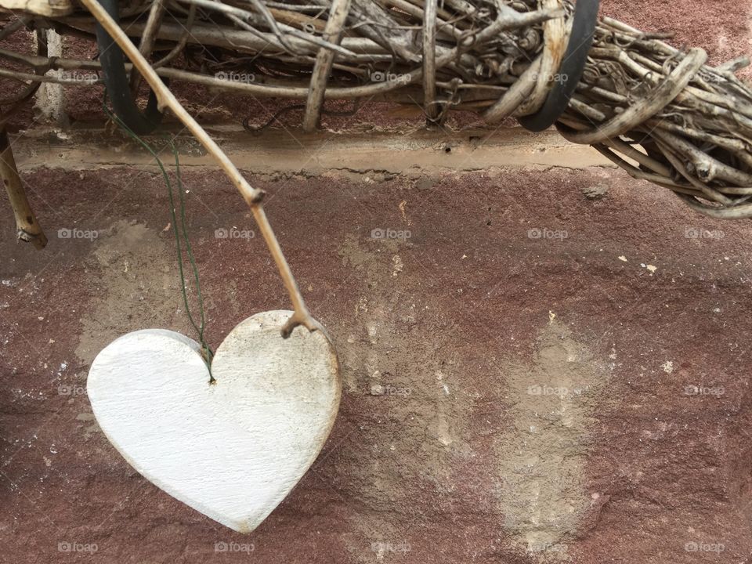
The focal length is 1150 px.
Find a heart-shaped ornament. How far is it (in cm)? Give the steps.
Pixel: (221, 416)
Edges: (92, 406), (334, 418)
Size in the image = √((334 − 92)² + (418 − 406)²) = 242 px
True size ≈ 7.6 cm
Distance = focal length × true size / size in the image = 1150 × 7.6 / 242 = 36.1 cm
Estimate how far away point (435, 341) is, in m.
0.423
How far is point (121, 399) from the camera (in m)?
0.360
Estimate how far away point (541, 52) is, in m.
0.350
